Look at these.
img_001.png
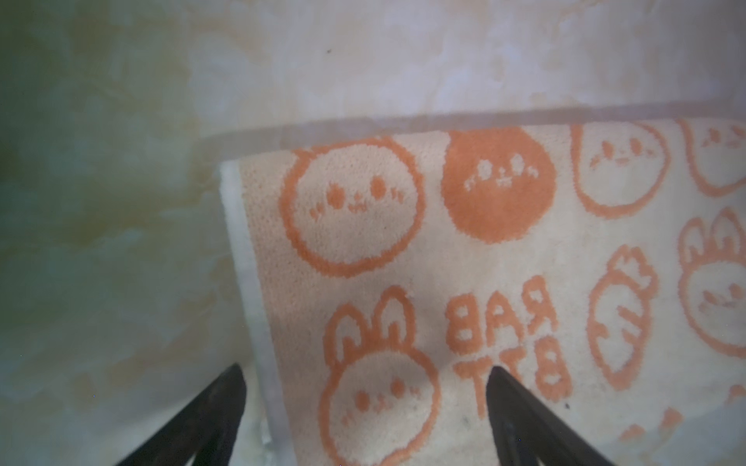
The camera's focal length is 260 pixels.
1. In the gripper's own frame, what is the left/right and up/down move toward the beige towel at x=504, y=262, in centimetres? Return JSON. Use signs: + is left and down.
{"left_cm": -6.3, "down_cm": -2.5}
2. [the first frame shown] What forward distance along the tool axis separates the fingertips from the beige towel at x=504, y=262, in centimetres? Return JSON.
{"estimate_cm": 3.5}
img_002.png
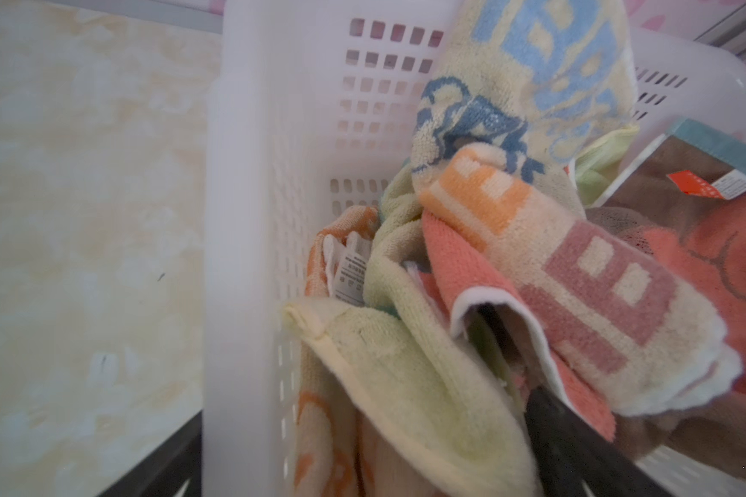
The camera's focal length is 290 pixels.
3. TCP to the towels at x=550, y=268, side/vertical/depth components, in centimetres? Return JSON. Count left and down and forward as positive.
{"left_cm": -6.0, "down_cm": -3.5, "forward_cm": 2.3}
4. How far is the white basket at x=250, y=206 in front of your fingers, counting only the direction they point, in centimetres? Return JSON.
{"estimate_cm": 2.1}
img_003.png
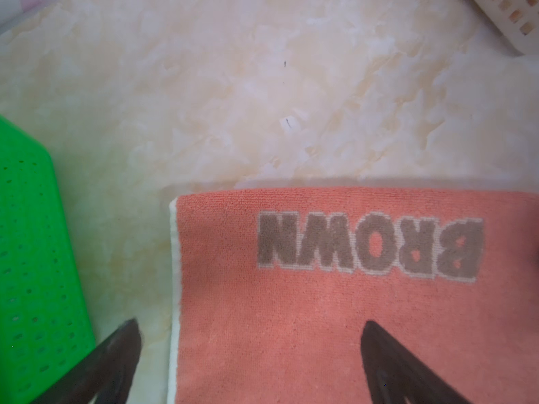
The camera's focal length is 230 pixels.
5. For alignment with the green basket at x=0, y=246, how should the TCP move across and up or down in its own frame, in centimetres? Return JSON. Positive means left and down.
{"left_cm": 12.1, "down_cm": -1.9}
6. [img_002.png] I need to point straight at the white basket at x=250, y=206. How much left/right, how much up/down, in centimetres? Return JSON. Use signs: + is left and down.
{"left_cm": 3.9, "down_cm": -5.7}
